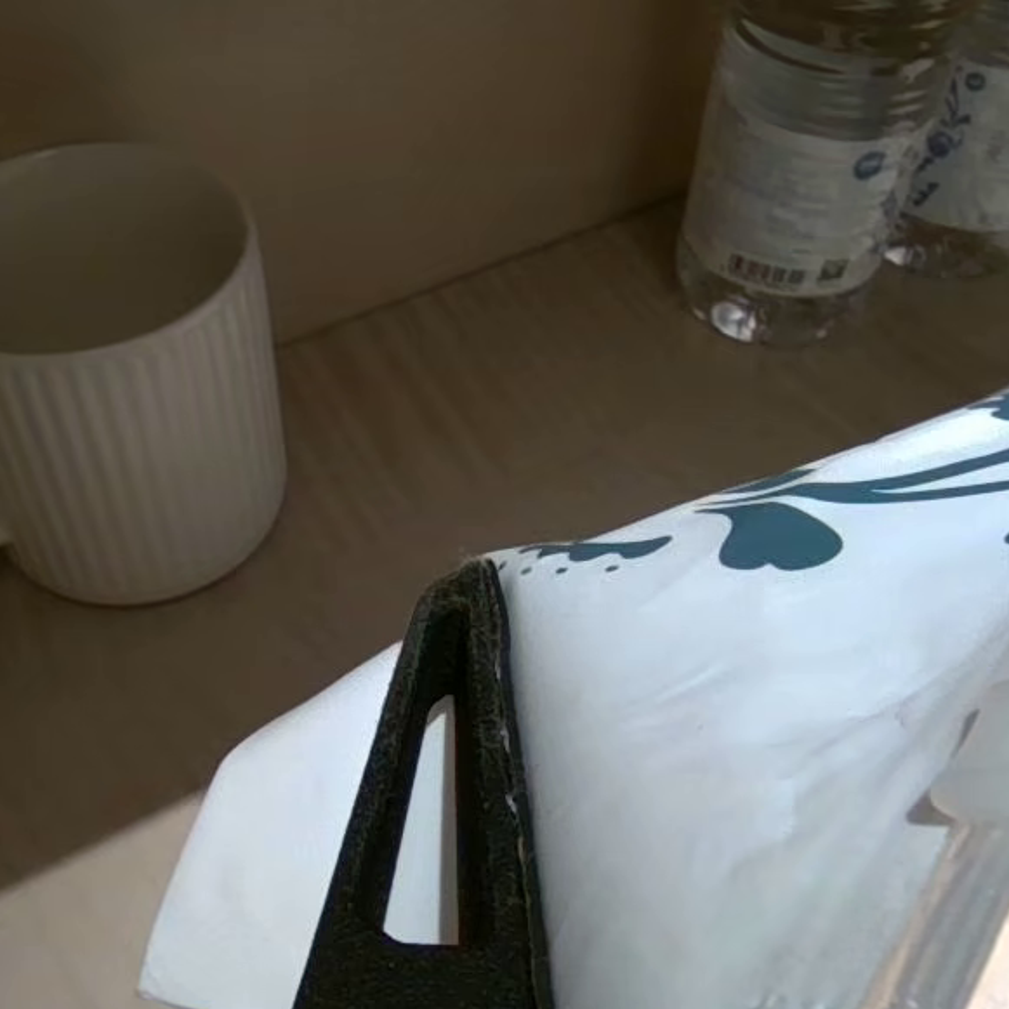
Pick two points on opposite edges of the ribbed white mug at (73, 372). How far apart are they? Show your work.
Real span: about 12.1 cm
Edge pixels: (30, 576), (122, 145)
Span in the image = sqrt((122 - 30)^2 + (576 - 145)^2) = 441 px
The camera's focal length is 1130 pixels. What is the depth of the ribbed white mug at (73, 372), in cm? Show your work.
Distance from the camera = focal length * real span / span in the image = 1130 * 12.1 / 441 = 31.0 cm
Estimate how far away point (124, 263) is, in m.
0.319
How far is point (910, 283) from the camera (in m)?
0.421
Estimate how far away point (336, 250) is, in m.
0.386
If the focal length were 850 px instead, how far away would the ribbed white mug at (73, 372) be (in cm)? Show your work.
Distance from the camera = focal length * real span / span in the image = 850 * 12.1 / 441 = 23.3 cm
